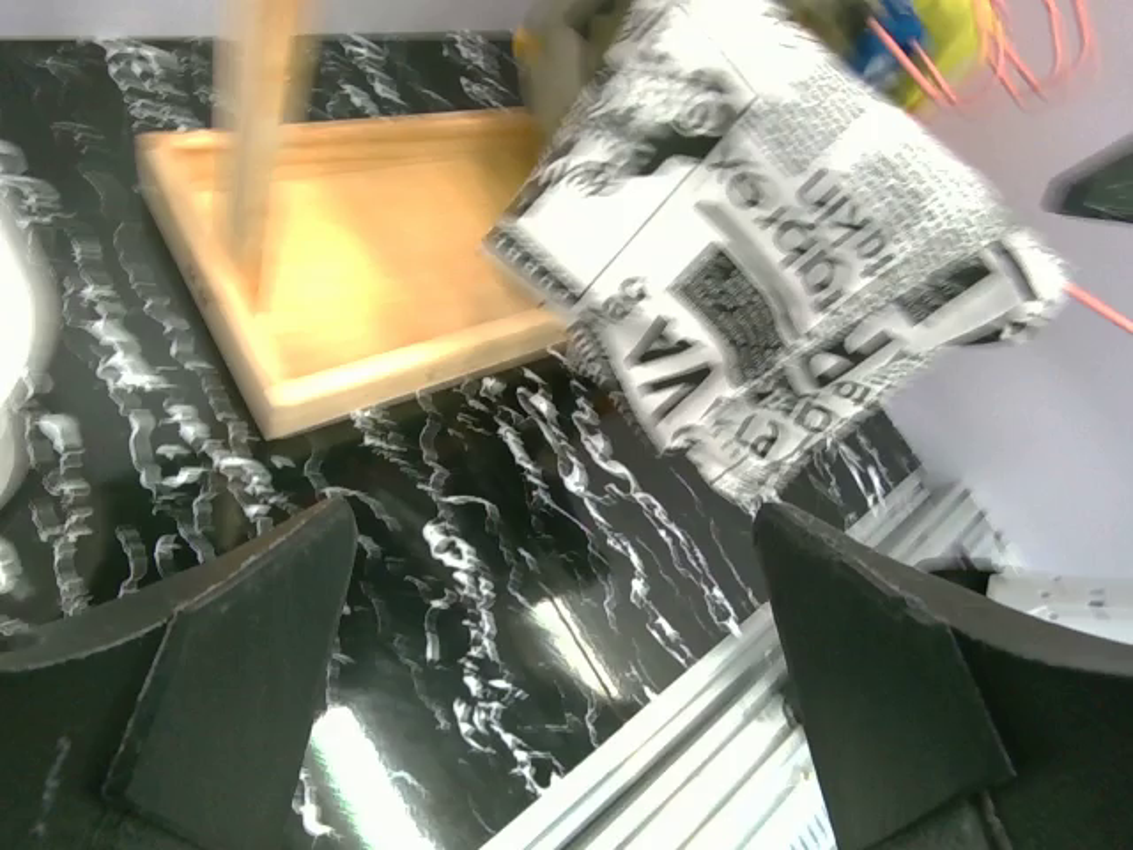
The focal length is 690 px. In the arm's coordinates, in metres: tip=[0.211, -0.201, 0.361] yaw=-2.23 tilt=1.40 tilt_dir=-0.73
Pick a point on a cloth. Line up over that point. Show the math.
Cloth: at (756, 247)
Spot straight below the gripper: (327, 718)
Gap right in the image ≈ 0.127 m
Gap up in the image ≈ 0.188 m
Image right, in the arm's axes = (cos(yaw), sin(yaw)) = (cos(-2.23), sin(-2.23)) = (-0.612, -0.790)
Image up, in the arm's axes = (-sin(yaw), cos(yaw)) = (0.790, -0.612)
Move = gap right × image right + gap up × image up = 0.127 × (-0.612, -0.790) + 0.188 × (0.790, -0.612) = (0.071, -0.215) m
New position = tip + move = (0.211, -0.201) + (0.071, -0.215) = (0.282, -0.416) m
Distance to move = √(0.071² + (-0.215)²) = 0.226 m
Lined up already (within 0.02 m)? 0.226 ≥ 0.02, so no
